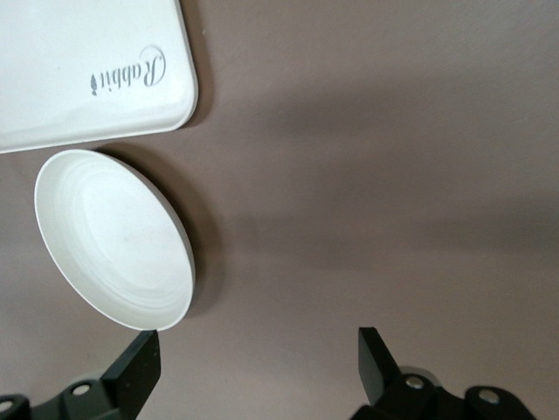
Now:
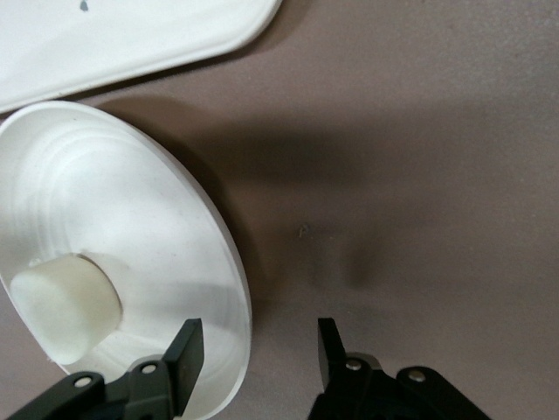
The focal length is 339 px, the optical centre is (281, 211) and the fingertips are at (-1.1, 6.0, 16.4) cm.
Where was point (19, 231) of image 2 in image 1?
[58, 228]
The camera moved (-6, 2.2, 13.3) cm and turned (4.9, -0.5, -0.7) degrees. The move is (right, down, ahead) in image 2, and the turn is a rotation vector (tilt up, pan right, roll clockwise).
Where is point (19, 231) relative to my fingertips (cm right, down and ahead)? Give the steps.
Match in image 1: (58, 228)
Lens distortion: small
Without the rotation = (58, 228) rotated by (-4.9, 0.5, 0.7) degrees = (60, 254)
Shift in x = 60 − 19 = 41 px
Pixels from centre = 60 − 281 = -221 px
Depth = (focal length × move right − pixels from centre × move ahead) / shift = (339 × (-6) − (-221) × 13.3) / 41 = (-2034 − (-2939.3)) / 41 = 905.3 / 41 = 22.1 cm
Right of the camera ≈ -17.3 cm
Down from the camera ≈ 1.3 cm
Offset = (right, down, depth) − fingertips = (-17.3, 1.3, 22.1) − (-1.1, 6.0, 16.4) = (-16.2, -4.7, 5.7) cm
Is that point where the fingertips would close? no
